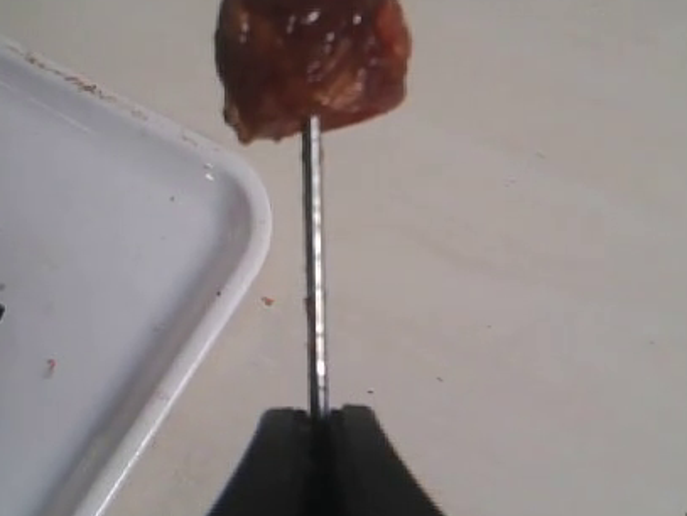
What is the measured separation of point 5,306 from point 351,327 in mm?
111

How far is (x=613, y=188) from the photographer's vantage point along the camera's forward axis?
10.52 inches

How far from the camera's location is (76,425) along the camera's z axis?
0.811ft

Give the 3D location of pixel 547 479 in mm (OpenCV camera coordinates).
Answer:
(56, 61, 236)

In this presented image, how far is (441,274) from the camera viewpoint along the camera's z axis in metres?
0.260

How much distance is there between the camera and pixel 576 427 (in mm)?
241

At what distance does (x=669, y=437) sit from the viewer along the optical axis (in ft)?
0.781

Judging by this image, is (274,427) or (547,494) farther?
(547,494)

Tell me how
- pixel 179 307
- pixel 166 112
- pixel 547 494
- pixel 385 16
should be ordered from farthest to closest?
1. pixel 166 112
2. pixel 179 307
3. pixel 547 494
4. pixel 385 16

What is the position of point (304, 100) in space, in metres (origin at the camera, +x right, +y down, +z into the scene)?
(-0.005, -0.020, 0.102)

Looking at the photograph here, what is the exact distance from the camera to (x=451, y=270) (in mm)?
260

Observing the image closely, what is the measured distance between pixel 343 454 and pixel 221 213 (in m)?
0.178

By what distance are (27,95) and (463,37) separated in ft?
0.510

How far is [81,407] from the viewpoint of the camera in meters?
0.249

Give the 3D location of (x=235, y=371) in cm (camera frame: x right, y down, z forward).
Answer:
(-3.3, 3.5, 25.2)

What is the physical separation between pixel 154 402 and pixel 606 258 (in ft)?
0.467

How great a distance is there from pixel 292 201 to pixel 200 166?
0.033 metres

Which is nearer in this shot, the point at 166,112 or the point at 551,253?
the point at 551,253

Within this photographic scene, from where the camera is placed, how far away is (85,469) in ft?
0.791

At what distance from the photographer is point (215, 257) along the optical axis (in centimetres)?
26.4

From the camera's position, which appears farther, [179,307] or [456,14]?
[456,14]

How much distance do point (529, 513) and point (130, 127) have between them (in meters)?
0.175

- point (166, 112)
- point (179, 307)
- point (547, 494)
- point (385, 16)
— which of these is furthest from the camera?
point (166, 112)
